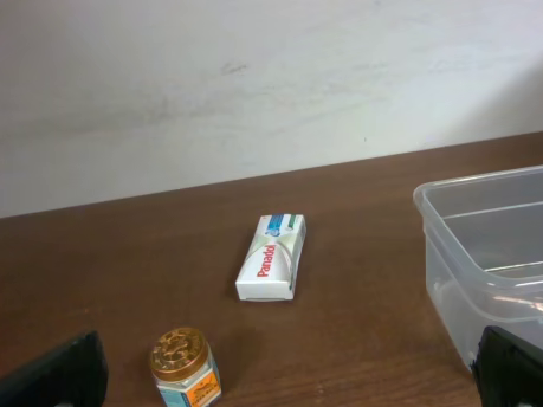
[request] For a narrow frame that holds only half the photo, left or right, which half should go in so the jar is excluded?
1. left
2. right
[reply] 2
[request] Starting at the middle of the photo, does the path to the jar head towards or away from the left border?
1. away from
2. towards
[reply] 2
